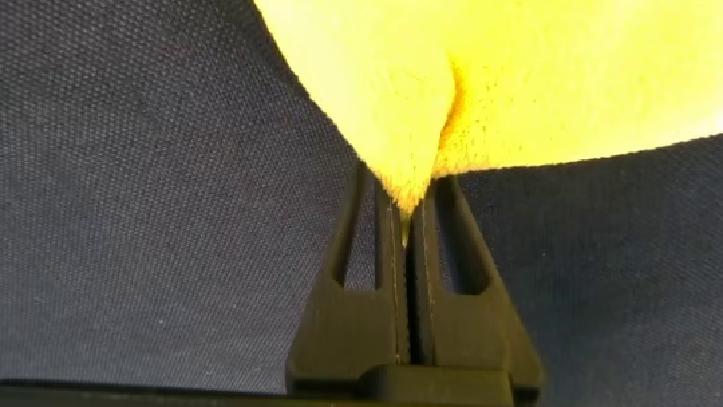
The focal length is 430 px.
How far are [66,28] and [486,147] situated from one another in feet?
0.408

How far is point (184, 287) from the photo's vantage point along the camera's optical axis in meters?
0.168

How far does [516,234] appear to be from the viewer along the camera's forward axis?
0.157 meters

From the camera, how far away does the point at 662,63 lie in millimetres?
121

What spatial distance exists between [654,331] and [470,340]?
149 mm

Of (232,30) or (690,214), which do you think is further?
(690,214)

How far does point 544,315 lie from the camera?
0.590 feet

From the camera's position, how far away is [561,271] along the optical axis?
0.167m

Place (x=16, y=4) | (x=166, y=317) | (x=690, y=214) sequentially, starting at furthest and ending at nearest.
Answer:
1. (x=166, y=317)
2. (x=690, y=214)
3. (x=16, y=4)

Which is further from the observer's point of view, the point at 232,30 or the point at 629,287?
the point at 629,287

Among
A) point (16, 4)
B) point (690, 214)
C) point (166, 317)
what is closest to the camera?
point (16, 4)

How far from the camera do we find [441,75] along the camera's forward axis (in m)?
0.120

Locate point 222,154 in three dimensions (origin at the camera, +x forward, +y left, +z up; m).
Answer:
(0.138, 0.044, 0.016)

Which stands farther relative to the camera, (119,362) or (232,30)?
(119,362)

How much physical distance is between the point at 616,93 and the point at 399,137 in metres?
0.066

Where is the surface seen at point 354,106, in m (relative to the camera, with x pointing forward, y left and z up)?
(0.119, 0.002, 0.027)

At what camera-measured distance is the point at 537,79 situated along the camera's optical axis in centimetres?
12.3

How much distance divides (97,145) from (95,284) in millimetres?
62

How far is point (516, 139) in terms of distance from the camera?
0.132 meters

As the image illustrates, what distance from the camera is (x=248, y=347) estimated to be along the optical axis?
186mm

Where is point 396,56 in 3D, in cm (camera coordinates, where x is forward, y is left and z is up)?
(11.7, -1.0, 4.0)

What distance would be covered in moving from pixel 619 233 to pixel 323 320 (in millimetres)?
125
